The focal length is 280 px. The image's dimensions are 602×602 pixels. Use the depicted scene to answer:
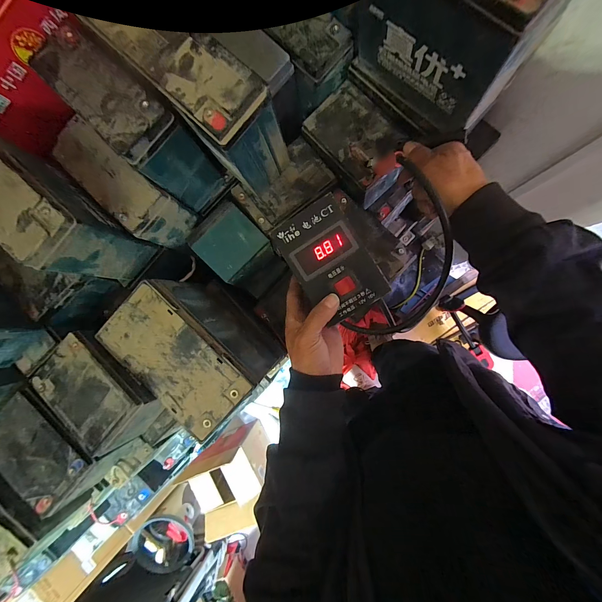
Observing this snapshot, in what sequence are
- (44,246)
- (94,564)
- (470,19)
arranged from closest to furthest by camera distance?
(470,19) → (44,246) → (94,564)

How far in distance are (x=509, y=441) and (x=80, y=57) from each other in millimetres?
591

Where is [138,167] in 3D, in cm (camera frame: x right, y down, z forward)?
(-19.0, -15.6, 32.6)

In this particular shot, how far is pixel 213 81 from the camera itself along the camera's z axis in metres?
0.282

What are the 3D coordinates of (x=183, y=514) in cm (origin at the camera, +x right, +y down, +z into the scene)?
(-53.9, 98.2, 128.1)

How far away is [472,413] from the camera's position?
308mm

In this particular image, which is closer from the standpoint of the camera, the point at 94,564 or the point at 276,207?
the point at 276,207

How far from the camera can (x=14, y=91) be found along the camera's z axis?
0.352 meters

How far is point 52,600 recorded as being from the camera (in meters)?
0.798

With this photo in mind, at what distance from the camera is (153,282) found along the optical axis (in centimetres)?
40.8

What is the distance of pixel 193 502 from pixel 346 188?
61.96 inches

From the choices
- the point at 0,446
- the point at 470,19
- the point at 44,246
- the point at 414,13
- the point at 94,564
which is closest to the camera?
the point at 470,19

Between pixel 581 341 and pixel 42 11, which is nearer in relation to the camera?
pixel 581 341

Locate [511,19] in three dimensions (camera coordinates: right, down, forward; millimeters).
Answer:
(167, -224, 222)

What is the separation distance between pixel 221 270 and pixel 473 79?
386 millimetres

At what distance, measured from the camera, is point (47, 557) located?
45.8 cm

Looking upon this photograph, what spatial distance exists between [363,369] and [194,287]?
98.2 cm

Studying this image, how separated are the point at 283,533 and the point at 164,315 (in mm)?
301

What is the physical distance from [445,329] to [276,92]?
2.960ft

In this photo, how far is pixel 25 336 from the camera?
394 millimetres

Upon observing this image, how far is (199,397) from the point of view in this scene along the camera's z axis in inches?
15.55

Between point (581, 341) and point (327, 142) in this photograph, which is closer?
point (581, 341)

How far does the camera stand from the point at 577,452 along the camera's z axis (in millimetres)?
202
